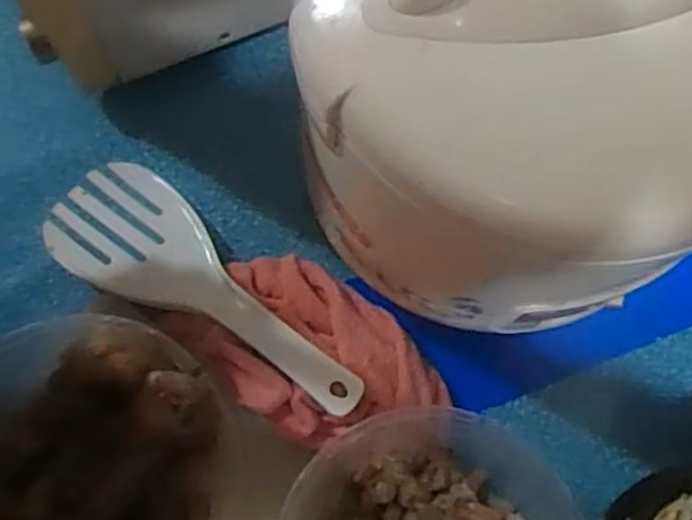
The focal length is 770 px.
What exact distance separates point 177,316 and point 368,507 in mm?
174

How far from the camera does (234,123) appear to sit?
58.5 centimetres

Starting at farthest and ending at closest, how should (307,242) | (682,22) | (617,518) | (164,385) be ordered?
(307,242) > (617,518) > (164,385) > (682,22)

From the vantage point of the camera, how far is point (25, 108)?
0.577 meters

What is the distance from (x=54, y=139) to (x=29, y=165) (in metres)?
0.027

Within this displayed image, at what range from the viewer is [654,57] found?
305 millimetres

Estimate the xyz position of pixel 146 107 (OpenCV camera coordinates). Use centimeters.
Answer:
(-15.1, -11.5, 58.2)

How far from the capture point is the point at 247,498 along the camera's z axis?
1.596ft

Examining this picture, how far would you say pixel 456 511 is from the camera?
18.22 inches

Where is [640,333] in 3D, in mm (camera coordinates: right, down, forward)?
(210, 52, 551)

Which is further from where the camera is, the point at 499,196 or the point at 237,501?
the point at 237,501

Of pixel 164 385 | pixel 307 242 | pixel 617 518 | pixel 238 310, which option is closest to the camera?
pixel 164 385

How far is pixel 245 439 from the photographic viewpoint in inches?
19.55

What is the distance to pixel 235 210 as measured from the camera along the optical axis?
56.1cm

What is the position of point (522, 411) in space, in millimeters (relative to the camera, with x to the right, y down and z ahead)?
(121, 104, 531)

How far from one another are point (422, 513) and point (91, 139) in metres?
0.353

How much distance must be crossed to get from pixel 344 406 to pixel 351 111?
0.226 m

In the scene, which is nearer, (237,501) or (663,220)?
(663,220)

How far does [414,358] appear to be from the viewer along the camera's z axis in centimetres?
51.9

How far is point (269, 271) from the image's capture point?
1.759 ft

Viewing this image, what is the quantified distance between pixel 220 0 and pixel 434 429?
31.7 cm

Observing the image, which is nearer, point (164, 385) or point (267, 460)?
point (164, 385)

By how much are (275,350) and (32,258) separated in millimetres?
191
